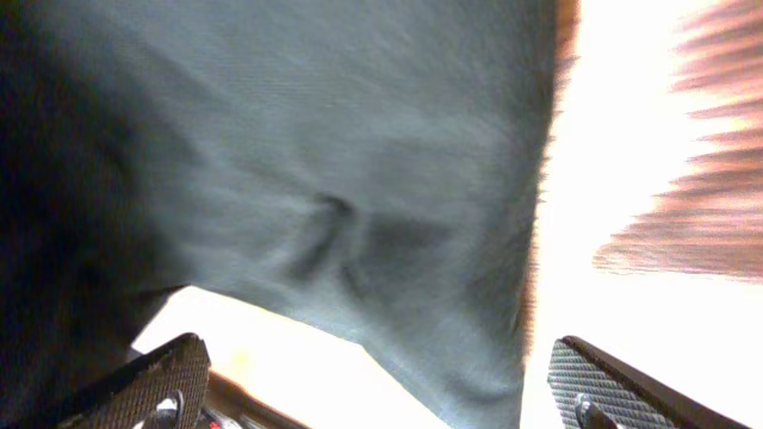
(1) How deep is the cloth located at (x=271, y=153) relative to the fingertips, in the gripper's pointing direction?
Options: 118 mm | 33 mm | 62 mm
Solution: 62 mm
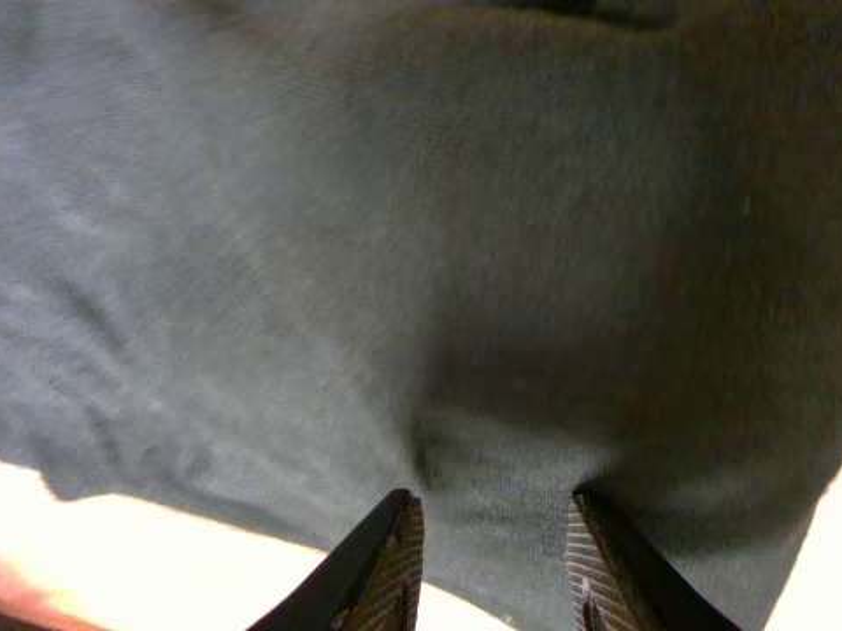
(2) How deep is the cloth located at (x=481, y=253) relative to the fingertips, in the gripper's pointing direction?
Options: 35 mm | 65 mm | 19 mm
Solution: 35 mm
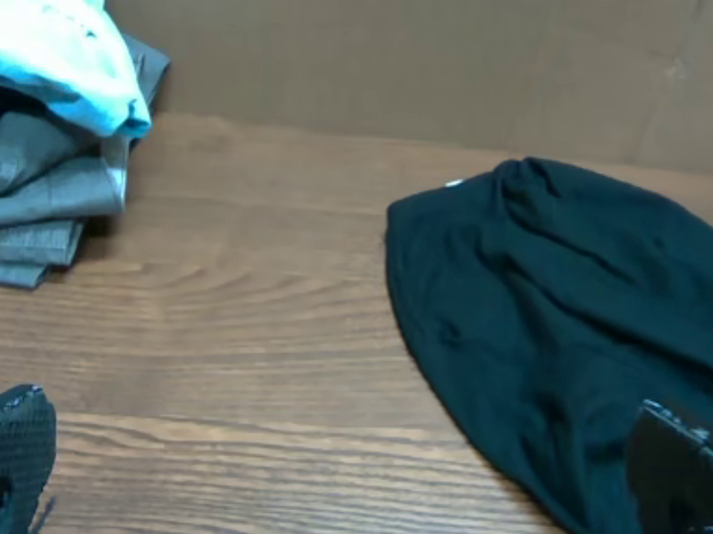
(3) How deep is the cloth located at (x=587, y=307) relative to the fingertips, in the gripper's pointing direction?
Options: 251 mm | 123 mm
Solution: 251 mm
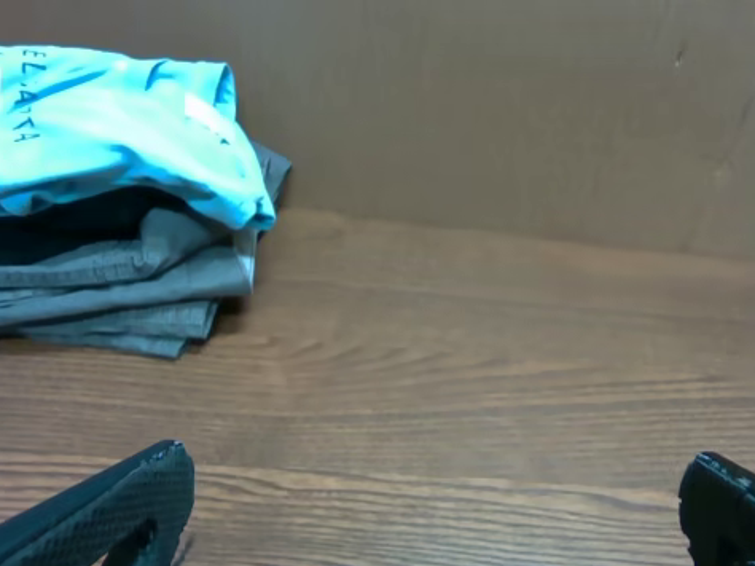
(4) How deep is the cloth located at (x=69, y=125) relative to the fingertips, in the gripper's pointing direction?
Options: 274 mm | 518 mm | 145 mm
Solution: 274 mm
